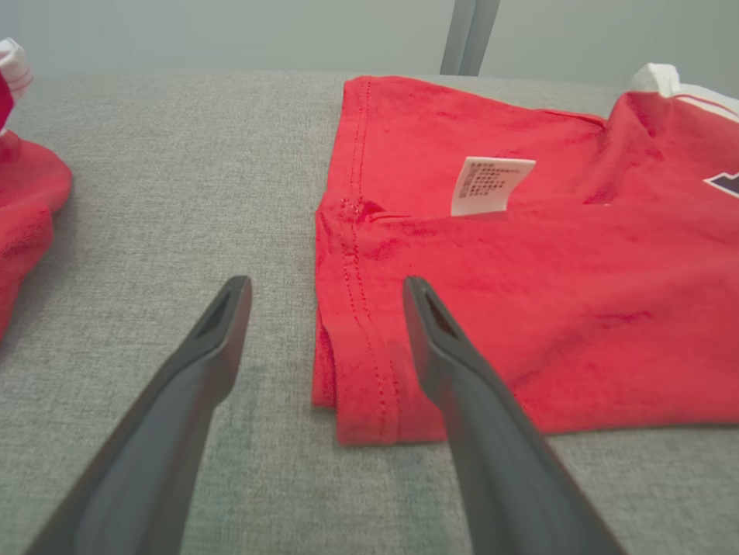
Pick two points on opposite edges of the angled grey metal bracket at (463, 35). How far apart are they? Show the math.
Real size ≈ 6.1 cm
Edge pixels: (448, 32), (488, 41)
Size in the image = √((488 - 448)² + (41 - 32)²) = 41 px
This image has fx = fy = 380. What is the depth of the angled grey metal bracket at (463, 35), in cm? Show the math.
Depth = focal length · real size / size in the image = 380 · 6.1 / 41 = 56.5 cm
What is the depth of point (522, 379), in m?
0.12
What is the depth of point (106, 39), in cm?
52.8
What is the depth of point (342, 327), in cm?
12.6
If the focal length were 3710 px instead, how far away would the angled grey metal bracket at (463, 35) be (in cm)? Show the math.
Depth = focal length · real size / size in the image = 3710 · 6.1 / 41 = 552.0 cm
